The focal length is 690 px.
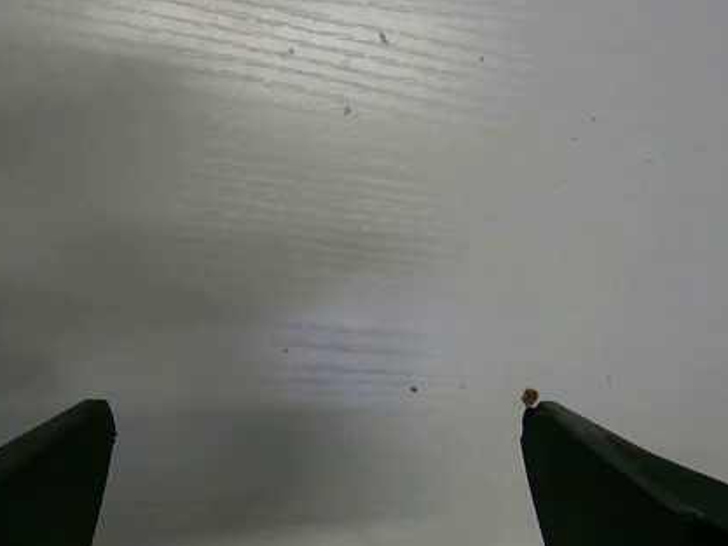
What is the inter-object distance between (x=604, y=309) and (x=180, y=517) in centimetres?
14.5

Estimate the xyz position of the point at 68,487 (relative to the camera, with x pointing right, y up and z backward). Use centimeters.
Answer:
(-5.3, -3.8, -11.7)

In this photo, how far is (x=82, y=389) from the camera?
17.7 cm

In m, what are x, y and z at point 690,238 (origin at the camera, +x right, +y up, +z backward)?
(0.103, 0.011, -0.223)

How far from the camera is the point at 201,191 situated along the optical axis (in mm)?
174

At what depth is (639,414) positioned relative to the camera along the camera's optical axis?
9.29 inches

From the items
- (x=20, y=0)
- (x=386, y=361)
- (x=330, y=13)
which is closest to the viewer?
(x=20, y=0)

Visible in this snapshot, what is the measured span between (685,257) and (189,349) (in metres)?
0.158

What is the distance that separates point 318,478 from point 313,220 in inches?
3.11

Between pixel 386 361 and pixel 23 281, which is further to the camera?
pixel 386 361

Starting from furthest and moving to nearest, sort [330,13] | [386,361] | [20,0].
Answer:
[386,361], [330,13], [20,0]

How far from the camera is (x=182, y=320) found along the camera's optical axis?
18.1 centimetres

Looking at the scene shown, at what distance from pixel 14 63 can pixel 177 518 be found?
0.129 meters

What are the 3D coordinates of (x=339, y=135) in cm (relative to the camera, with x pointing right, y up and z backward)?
(-0.7, 3.6, -18.2)

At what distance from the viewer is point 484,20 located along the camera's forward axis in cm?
18.6

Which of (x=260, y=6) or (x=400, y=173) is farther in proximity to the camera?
(x=400, y=173)

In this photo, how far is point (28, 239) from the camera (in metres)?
0.164

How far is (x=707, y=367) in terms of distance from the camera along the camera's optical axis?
240 millimetres

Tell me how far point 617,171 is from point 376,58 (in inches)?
3.22

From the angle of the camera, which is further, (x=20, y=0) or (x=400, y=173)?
(x=400, y=173)

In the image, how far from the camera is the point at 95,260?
170 millimetres

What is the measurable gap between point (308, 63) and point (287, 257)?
50 mm

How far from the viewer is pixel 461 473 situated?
22.0 cm
